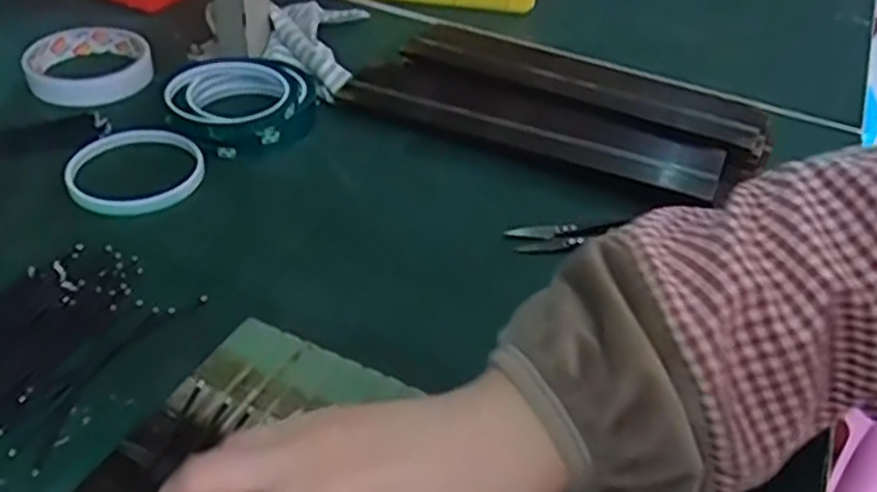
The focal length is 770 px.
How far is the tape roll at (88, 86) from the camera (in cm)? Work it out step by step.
Endpoints: (25, 78), (151, 55)
Physical size ~ 9.6 cm
Size in the image = sqrt((151 - 25)**2 + (78 - 55)**2) = 128 px
Distance from the camera = focal length * physical size / size in the image = 770 * 9.6 / 128 = 57.8 cm
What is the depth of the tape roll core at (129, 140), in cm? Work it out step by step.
Endpoints: (64, 185), (204, 157)
Physical size ~ 9.0 cm
Size in the image = sqrt((204 - 64)**2 + (185 - 157)**2) = 143 px
Distance from the camera = focal length * physical size / size in the image = 770 * 9.0 / 143 = 48.5 cm
